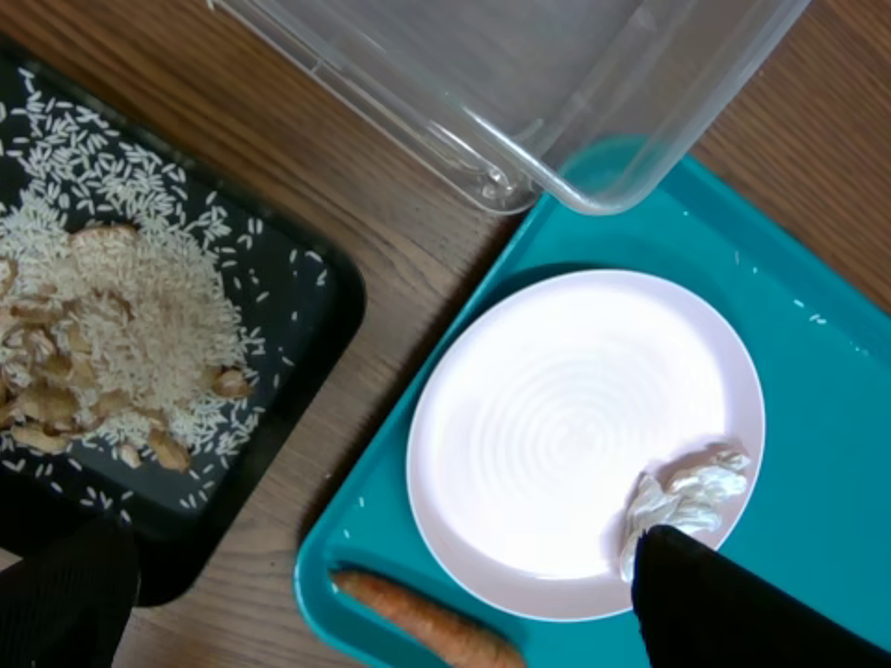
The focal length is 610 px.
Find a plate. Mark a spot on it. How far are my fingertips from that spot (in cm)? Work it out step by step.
Where the fingertips would meet: at (381, 549), depth ≈ 9.5 cm
Plate: at (591, 388), depth ≈ 30.6 cm
Forward = object depth - fingertip depth = 30.6 - 9.5 = 21.1 cm
Right of the fingertips ≈ 10.4 cm
Down from the fingertips ≈ -0.7 cm
Distance = sqrt(forward^2 + right^2 + down^2) = sqrt(21.1^2 + 10.4^2 + (-0.7)^2) = 23.5 cm
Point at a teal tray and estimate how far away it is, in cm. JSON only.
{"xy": [854, 535], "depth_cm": 35.3}
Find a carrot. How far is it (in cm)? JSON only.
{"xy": [433, 633], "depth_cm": 31.2}
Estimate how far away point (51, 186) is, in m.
0.263
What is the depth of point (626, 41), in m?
0.279
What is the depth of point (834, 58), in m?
0.296
